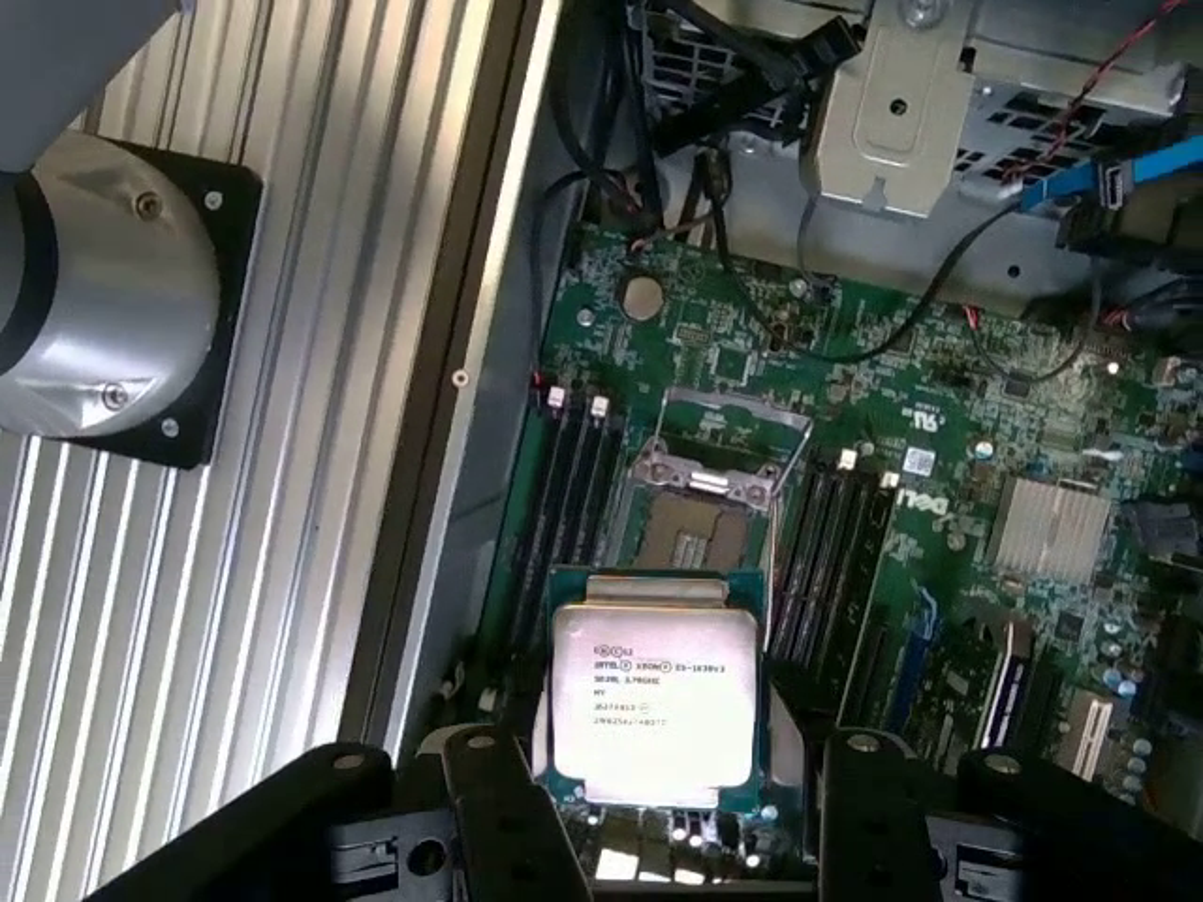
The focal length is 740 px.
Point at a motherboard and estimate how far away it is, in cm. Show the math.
Pixel: (970, 596)
Edges: (518, 463), (1178, 600)
Size in pixels = sqrt((1178 - 518)^2 + (600 - 463)^2) = 674 px
Real size ≈ 31.9 cm
Distance = focal length * real size / size in pixels = 740 * 31.9 / 674 = 35.0 cm
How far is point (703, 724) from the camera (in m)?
0.142
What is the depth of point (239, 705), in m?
0.404
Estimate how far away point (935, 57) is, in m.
0.261
